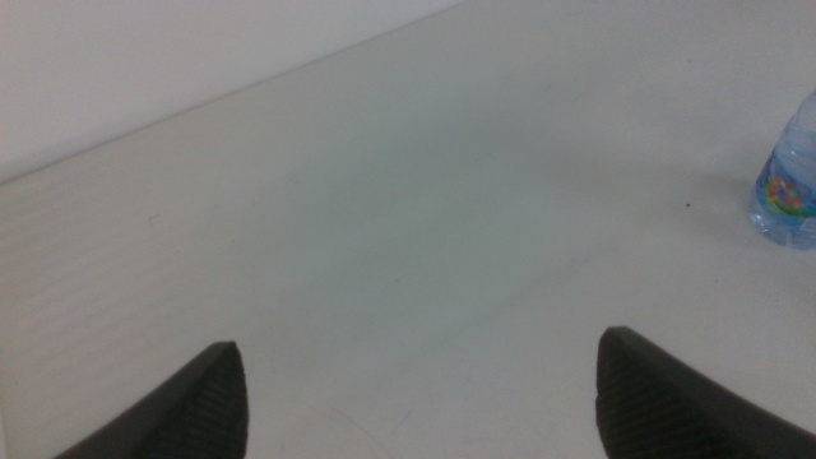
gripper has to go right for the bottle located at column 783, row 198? Yes
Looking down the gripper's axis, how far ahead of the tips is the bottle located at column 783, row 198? I'd say 25.9 centimeters.
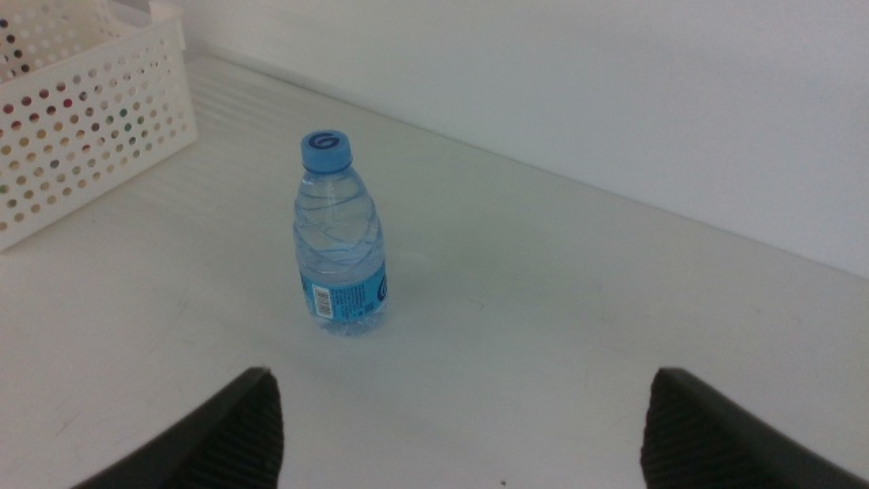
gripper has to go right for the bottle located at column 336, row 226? No
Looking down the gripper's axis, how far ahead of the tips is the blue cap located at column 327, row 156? I'd say 28.4 centimeters.
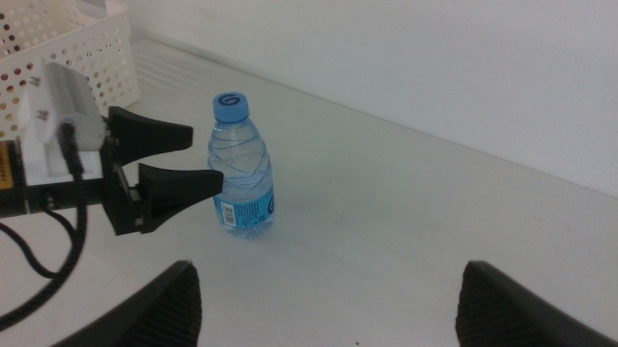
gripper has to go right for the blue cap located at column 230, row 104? No
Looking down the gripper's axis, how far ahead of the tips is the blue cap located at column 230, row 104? I'd say 28.8 centimeters.
